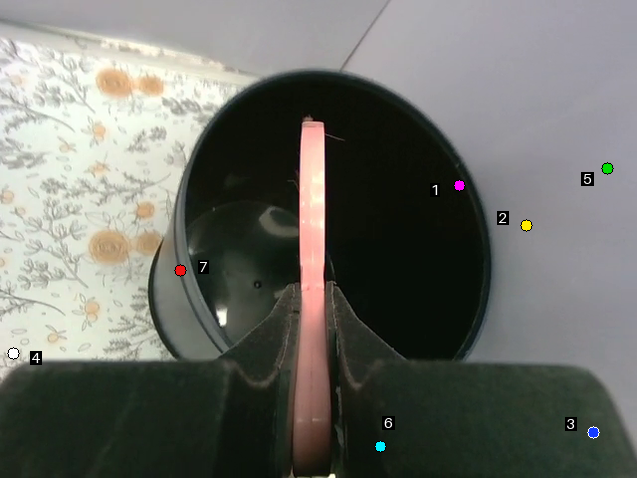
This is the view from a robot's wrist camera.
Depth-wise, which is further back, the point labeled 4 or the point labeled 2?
The point labeled 4
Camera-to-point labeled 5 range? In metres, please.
0.257 m
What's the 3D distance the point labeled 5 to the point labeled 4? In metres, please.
0.512 m
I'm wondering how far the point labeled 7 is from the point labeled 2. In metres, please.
0.262 m
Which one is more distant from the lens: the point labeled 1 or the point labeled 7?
The point labeled 1
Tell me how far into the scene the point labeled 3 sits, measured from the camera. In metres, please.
0.031 m
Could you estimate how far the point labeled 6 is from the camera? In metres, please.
0.033 m
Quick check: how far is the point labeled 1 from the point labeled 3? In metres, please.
0.308 m
